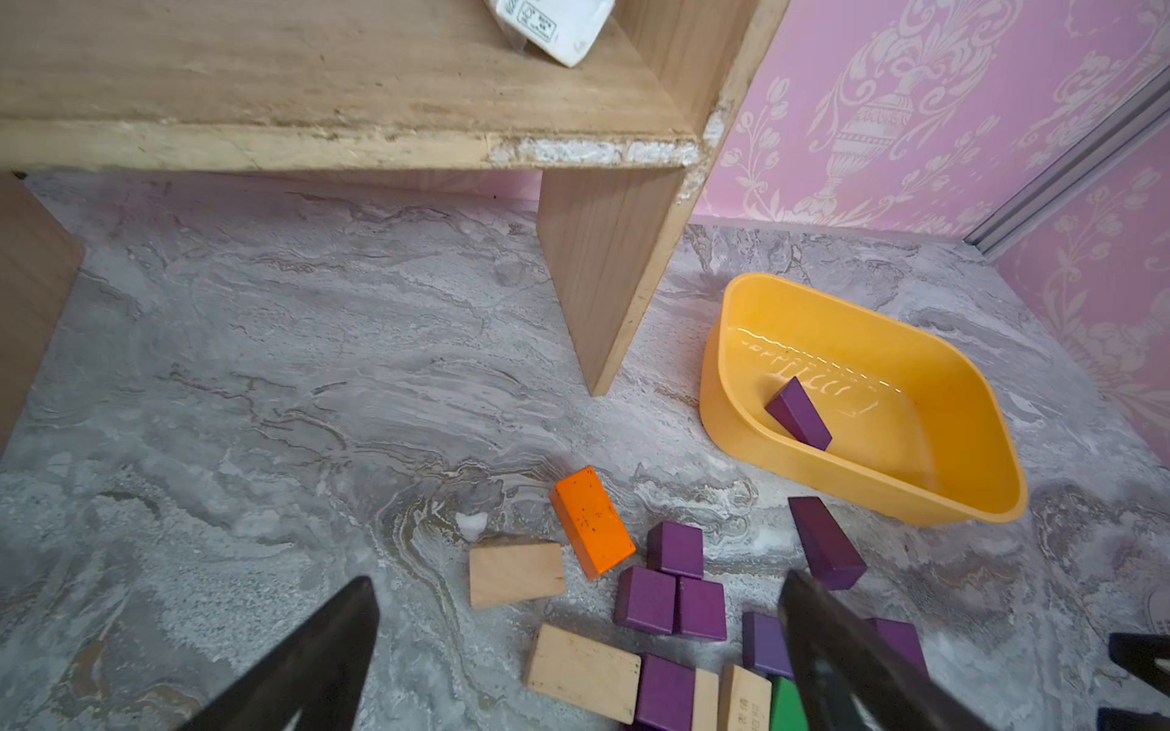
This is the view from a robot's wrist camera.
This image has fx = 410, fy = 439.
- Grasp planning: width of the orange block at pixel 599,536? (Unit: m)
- ~0.035 m
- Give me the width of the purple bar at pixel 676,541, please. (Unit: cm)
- ~3.5 cm
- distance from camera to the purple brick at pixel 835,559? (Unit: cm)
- ~29.4 cm
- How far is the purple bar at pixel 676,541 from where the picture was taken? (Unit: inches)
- ~10.7 in
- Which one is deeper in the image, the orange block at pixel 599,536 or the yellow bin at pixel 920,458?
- the yellow bin
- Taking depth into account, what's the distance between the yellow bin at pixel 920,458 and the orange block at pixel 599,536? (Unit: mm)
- ~324 mm
